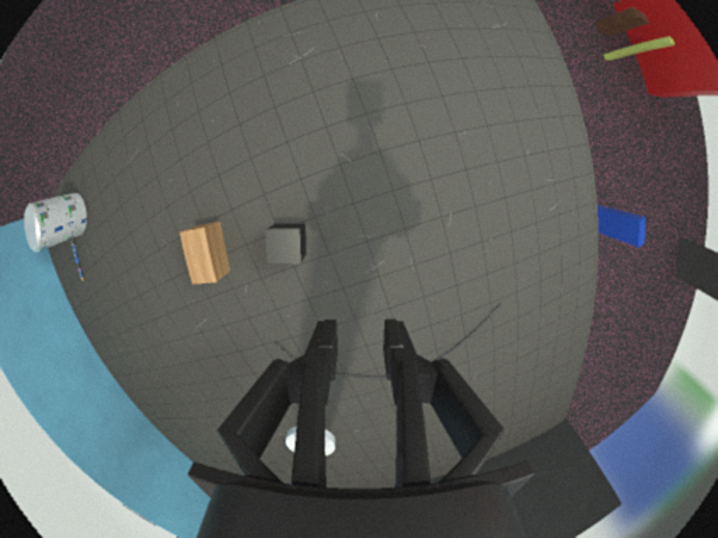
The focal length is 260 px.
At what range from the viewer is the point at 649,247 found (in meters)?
1.06

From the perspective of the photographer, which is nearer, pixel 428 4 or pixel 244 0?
pixel 428 4

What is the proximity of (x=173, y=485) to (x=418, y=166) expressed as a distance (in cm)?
86.1

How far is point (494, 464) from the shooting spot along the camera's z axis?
455mm

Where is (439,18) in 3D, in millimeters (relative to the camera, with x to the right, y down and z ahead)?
(96, -298, 193)

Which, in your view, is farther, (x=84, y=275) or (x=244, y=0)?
(x=244, y=0)

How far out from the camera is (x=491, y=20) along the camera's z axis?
18.8cm

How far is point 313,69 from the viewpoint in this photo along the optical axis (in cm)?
21.8

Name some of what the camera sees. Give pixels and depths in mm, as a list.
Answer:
- pen (77, 258): 270 mm
- block (205, 252): 244 mm
- cube (286, 243): 247 mm

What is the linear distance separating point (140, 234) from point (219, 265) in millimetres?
153

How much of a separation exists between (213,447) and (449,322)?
0.58 meters

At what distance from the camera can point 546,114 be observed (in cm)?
23.1

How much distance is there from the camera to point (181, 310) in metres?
0.31

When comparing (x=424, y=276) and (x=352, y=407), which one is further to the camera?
(x=352, y=407)

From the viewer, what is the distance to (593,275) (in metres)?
0.31

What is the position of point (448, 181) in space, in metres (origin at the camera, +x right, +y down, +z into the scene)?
(0.099, -0.097, 0.264)

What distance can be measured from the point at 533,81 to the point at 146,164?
516mm

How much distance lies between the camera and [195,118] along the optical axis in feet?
0.74
